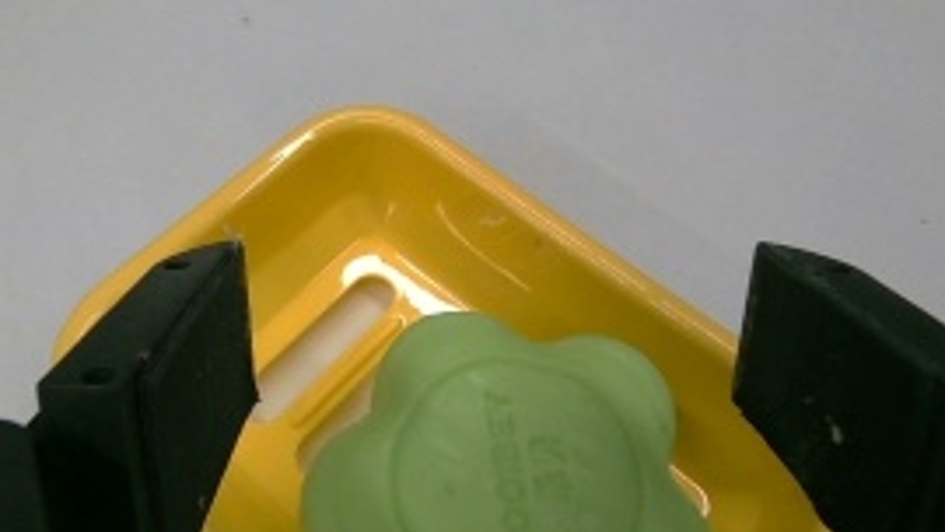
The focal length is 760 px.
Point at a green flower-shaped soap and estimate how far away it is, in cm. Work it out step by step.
Pixel: (505, 512)
Edge pixels: (302, 498), (691, 498)
Span in the image = 691 - 302 = 389 px
True span ≈ 6.0 cm
Distance from the camera = focal length · true span / span in the image = 760 · 6.0 / 389 = 11.7 cm
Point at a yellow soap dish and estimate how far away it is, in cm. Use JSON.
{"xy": [355, 197], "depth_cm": 17.4}
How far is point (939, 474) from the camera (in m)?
0.07
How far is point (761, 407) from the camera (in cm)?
9.2
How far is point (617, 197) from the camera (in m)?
0.20
